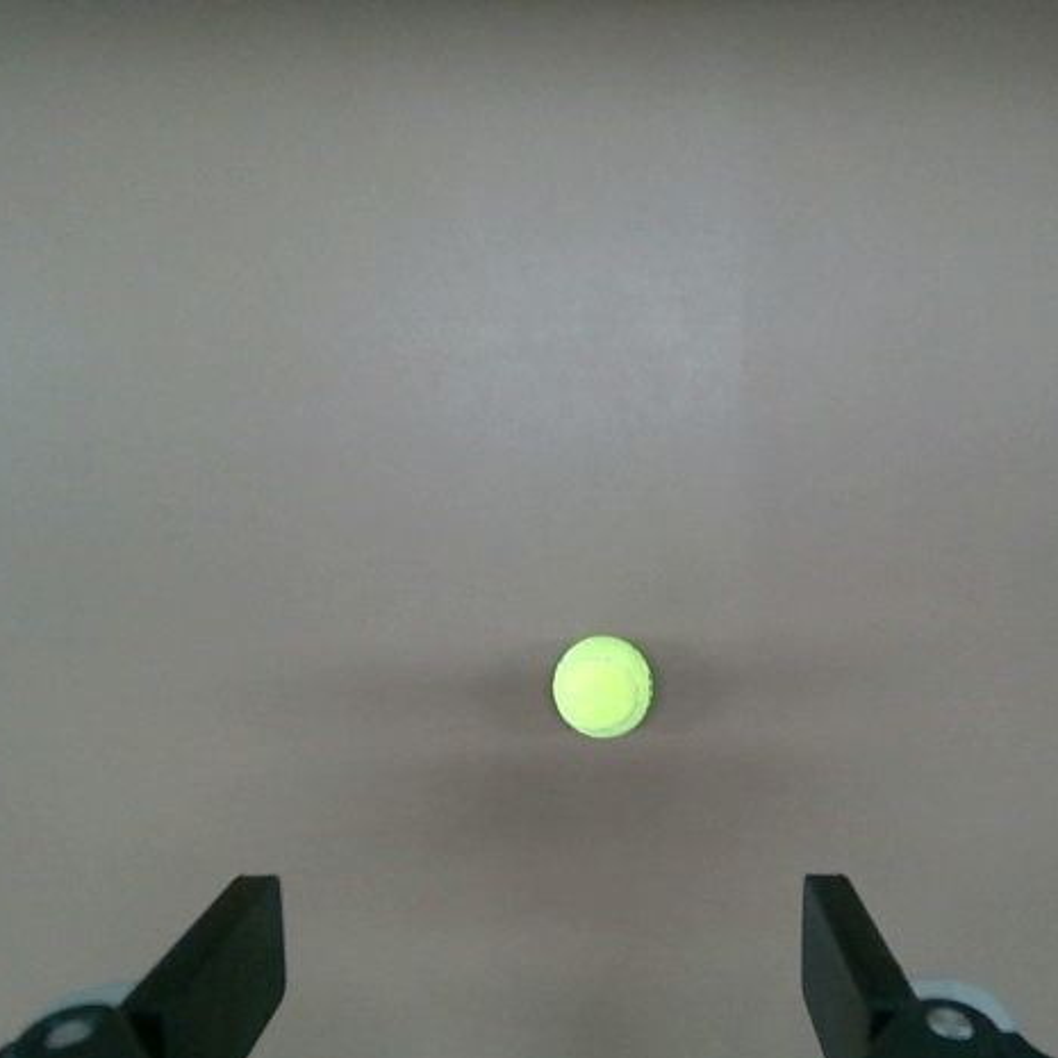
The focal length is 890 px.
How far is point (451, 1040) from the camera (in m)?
0.63
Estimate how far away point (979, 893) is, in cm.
61.6
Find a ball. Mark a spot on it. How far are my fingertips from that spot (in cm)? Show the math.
Where the fingertips would meet: at (545, 889), depth: about 16.4 cm
Ball: at (604, 685), depth: about 56.1 cm
Forward = object depth - fingertip depth = 56.1 - 16.4 = 39.7 cm
Right of the fingertips: about 1.2 cm
Down from the fingertips: about 2.0 cm
Straight-line distance = sqrt(forward^2 + right^2 + down^2) = sqrt(39.7^2 + 1.2^2 + 2.0^2) = 39.8 cm
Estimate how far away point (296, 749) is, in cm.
61.4
